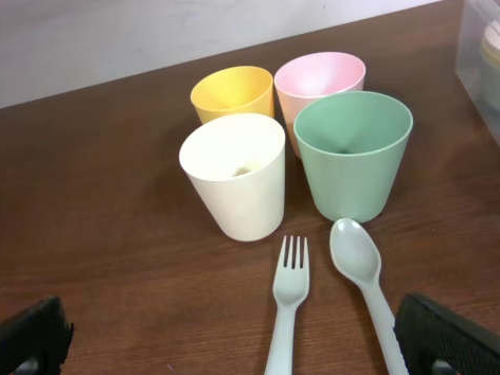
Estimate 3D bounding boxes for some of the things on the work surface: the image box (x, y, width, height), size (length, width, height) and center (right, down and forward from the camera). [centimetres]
white cup: [179, 113, 106, 129], [7.6, 7.3, 8.4], [-0.4, -0.2, 27.6] cm

